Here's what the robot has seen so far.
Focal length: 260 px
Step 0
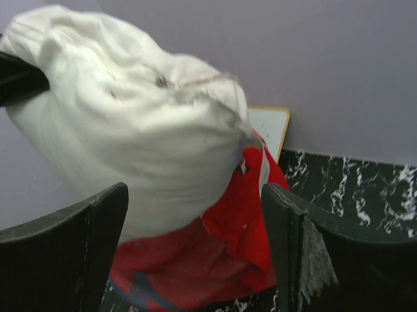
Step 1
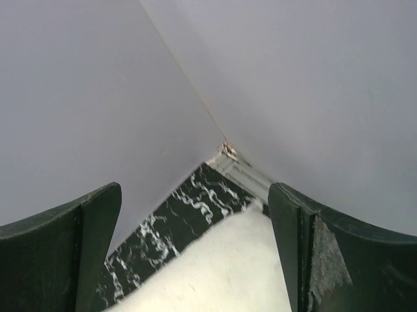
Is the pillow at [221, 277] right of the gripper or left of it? right
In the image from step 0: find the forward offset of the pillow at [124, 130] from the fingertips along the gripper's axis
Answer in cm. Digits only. 5.0
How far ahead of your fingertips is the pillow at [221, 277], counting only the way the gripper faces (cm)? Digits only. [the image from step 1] 0.8
